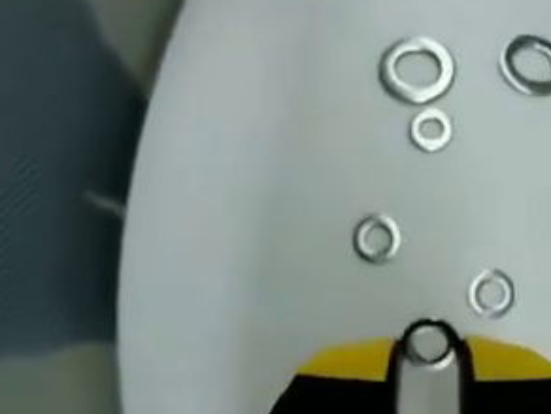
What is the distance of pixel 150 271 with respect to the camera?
0.187m

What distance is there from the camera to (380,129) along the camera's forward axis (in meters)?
0.166

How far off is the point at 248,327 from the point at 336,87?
11.3cm

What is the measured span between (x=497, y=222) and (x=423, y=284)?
39 millimetres

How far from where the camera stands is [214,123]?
193mm

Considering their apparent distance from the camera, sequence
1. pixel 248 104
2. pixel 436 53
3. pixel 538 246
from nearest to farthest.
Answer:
pixel 538 246 < pixel 436 53 < pixel 248 104

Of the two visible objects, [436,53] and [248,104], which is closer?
[436,53]

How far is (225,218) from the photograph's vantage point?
0.588ft

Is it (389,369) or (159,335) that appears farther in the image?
(159,335)

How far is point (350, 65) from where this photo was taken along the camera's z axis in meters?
0.178

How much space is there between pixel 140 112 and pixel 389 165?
6.00 inches

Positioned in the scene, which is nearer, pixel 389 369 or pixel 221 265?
pixel 389 369

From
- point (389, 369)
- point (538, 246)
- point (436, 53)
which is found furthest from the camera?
point (436, 53)

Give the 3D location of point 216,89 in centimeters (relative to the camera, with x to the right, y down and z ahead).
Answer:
(-3.3, -5.7, 19.8)

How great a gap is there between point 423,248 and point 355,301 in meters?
0.034

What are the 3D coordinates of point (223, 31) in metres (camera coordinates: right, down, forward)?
(-0.034, -0.094, 0.207)

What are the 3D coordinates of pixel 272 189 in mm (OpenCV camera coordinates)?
(-1, -7, 175)

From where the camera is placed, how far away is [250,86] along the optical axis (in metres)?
0.192

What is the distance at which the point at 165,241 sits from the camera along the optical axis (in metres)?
0.187

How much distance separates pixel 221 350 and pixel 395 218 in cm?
9.4

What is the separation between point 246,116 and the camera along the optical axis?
0.188 metres

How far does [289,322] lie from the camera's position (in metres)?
0.160

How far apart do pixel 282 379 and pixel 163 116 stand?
0.455 feet
